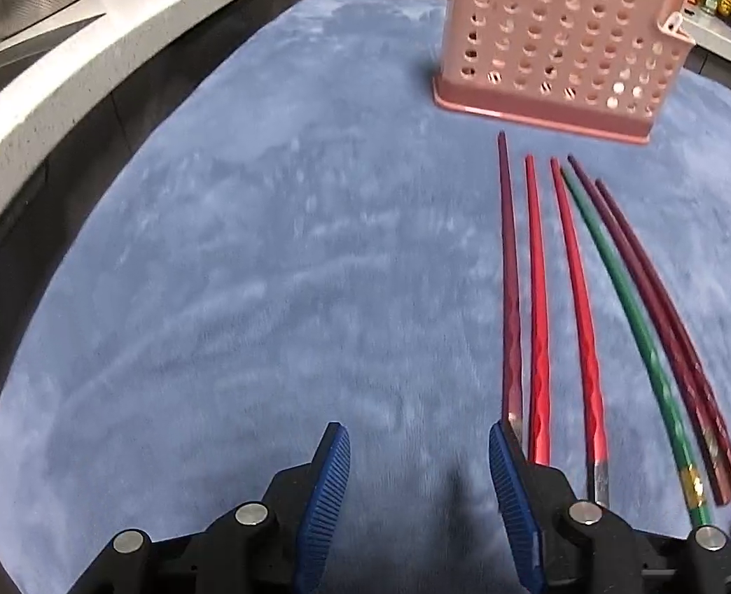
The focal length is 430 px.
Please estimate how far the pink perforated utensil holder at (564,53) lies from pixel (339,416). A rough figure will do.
~27 cm

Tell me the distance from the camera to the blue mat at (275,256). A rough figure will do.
~22 cm

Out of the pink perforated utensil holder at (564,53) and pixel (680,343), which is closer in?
pixel (680,343)

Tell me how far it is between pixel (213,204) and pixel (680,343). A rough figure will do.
~27 cm

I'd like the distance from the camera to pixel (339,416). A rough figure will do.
~17 cm

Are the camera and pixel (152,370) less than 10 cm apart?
no

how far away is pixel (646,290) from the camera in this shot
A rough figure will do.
~20 cm

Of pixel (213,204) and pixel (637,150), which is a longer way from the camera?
pixel (637,150)

